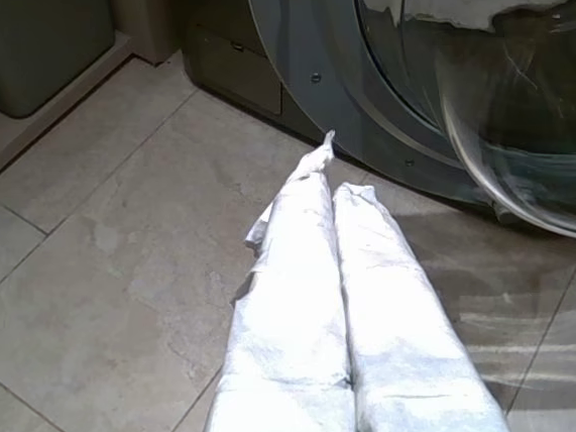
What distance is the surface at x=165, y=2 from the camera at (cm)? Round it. 110 cm
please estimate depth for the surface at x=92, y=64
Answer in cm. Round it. 115 cm
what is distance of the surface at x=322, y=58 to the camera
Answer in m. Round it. 0.50 m
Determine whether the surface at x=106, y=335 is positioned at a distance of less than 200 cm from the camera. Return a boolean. true
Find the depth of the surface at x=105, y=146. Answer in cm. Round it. 110 cm
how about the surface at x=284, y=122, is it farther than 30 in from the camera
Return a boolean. true
